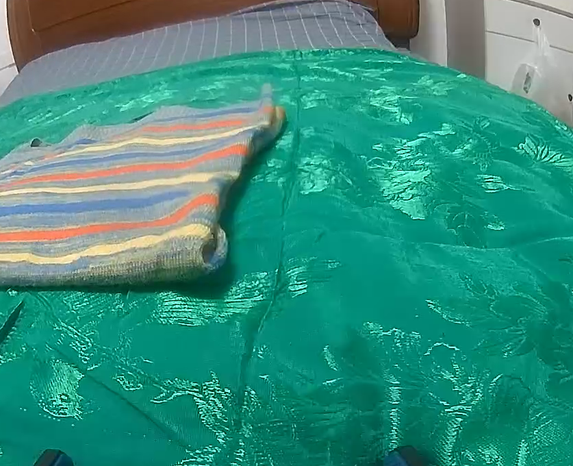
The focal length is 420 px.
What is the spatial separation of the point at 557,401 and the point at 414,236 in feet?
0.32

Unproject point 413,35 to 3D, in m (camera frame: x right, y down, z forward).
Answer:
(0.562, -0.879, 1.631)

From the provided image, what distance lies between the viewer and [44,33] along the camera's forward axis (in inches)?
63.45

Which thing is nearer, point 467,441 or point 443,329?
point 467,441

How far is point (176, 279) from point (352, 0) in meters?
1.74

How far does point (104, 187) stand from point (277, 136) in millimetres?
134

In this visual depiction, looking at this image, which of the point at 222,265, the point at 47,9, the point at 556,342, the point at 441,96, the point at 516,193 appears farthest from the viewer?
the point at 47,9

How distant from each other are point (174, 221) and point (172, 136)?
0.16 meters

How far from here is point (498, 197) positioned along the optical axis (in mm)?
215

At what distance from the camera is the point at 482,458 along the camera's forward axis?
0.09 meters

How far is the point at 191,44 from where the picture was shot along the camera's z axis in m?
1.33

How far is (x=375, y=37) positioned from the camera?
4.198 feet

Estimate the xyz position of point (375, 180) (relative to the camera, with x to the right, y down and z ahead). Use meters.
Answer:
(0.051, -0.031, 0.239)

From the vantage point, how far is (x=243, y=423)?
0.10 metres

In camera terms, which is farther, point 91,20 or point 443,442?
point 91,20

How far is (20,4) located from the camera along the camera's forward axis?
5.088 feet

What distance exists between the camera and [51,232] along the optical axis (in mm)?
192

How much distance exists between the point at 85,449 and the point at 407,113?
35.2 centimetres

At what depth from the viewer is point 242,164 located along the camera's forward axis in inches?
9.64

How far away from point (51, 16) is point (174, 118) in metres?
1.84

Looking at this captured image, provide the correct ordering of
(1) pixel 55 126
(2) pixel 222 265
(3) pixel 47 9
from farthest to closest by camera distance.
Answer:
1. (3) pixel 47 9
2. (1) pixel 55 126
3. (2) pixel 222 265

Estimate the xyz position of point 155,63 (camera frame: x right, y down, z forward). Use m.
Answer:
(-0.394, -0.570, 1.247)
